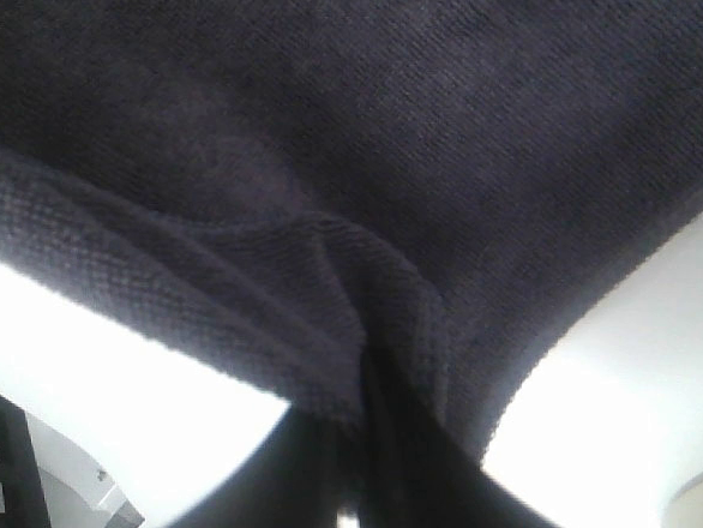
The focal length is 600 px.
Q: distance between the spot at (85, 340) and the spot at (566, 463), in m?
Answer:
Looks like 0.182 m.
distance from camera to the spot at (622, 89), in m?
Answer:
Close to 0.133 m.
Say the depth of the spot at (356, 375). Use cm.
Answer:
I'd say 10.7 cm.
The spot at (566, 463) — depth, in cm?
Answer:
Its depth is about 20.9 cm.
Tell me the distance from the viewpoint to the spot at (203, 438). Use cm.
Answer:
24.9 cm or so.
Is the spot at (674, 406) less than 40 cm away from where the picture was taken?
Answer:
Yep.
